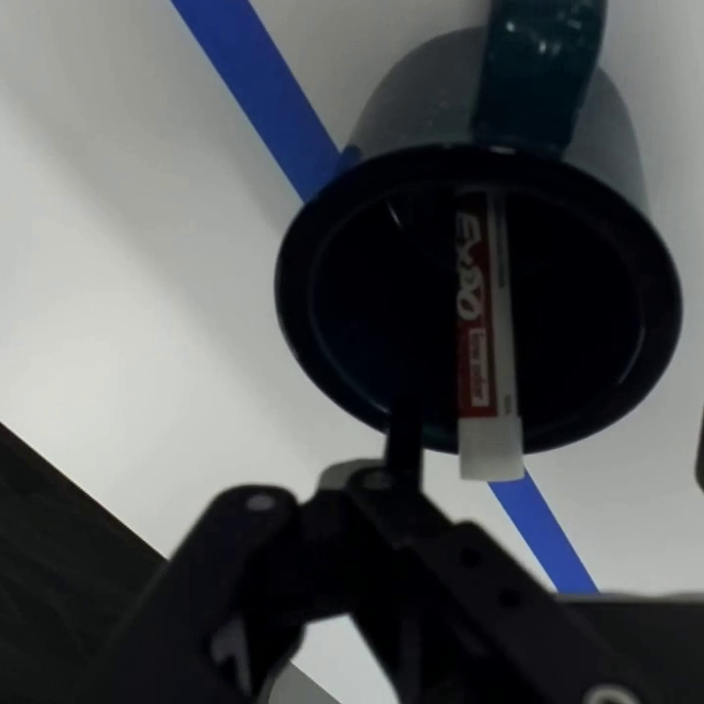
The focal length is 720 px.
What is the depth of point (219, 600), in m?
0.093
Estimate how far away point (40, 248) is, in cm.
30.9
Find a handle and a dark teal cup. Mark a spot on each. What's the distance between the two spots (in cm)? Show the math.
Handle: at (543, 45), depth: about 14.9 cm
Dark teal cup: at (495, 113), depth: about 15.8 cm
Difference in the image plane: about 1.4 cm
Depth difference = 15.8 - 14.9 = 0.9 cm
Total distance = sqrt(difference in the image plane^2 + depth difference^2) = sqrt(1.4^2 + 0.9^2) = 1.7 cm
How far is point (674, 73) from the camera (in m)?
0.228
